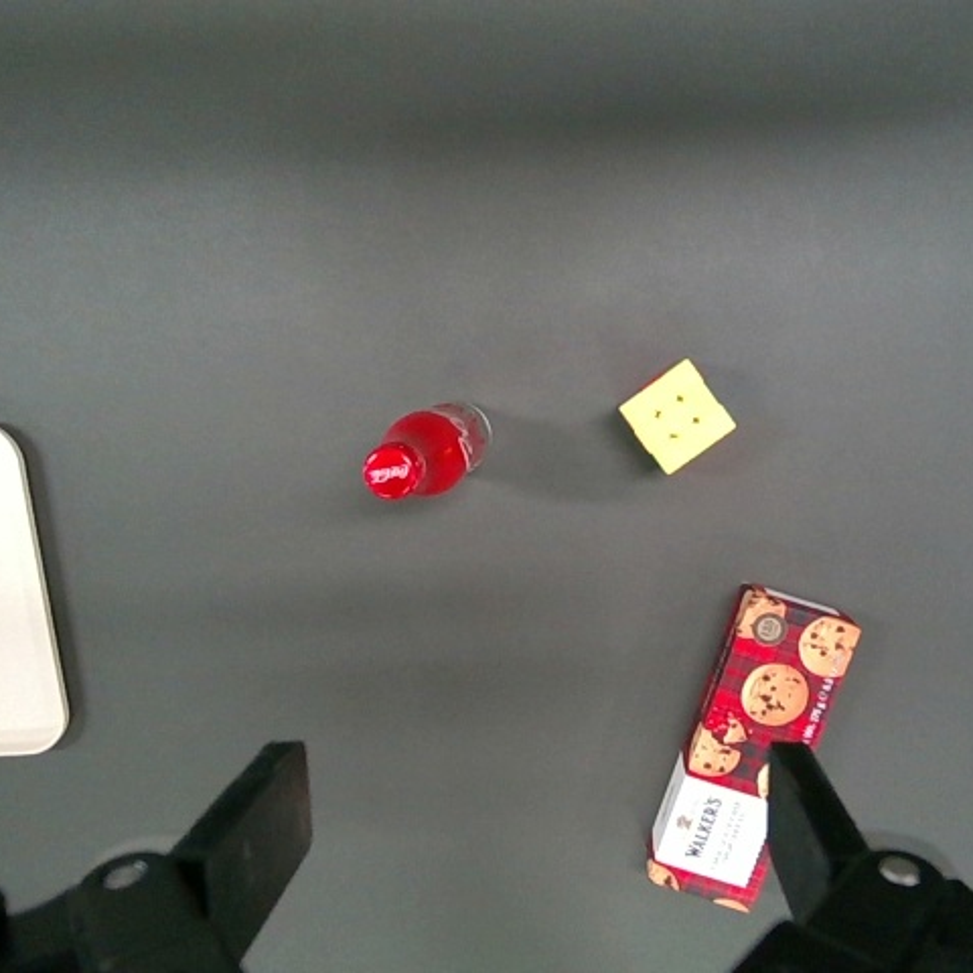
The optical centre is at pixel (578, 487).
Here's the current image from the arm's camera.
**Question:** Taking the camera as the origin, where is the small slim red coke bottle? Express it as x, y, z in inches along x right, y down, z forward.
**Answer:** (-3.1, -0.9, 17.0)

